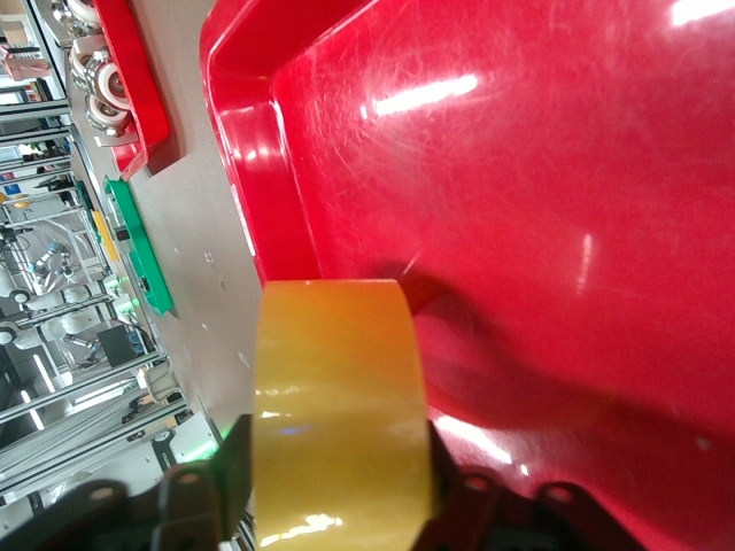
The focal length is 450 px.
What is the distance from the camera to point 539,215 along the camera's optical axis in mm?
124

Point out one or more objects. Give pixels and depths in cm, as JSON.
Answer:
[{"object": "tape", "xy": [340, 392], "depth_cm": 12.0}]

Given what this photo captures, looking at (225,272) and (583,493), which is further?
(225,272)

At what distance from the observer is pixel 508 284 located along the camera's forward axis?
5.62 inches

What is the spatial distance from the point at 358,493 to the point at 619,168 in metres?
0.103

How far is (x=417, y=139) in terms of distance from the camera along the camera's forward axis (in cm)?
15.4

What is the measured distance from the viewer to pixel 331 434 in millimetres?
116

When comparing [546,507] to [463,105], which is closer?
[546,507]

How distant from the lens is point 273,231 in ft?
0.810

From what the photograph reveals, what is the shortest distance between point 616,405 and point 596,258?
44mm

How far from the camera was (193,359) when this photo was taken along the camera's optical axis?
1037 mm

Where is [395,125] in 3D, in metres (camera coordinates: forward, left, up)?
(0.162, -0.009, 0.055)

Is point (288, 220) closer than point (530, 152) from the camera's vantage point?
No

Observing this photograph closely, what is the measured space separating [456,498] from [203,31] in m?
0.215

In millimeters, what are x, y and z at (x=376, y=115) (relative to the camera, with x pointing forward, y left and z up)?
(168, -2, 62)

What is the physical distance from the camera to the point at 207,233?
0.472 metres

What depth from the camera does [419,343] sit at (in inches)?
7.82
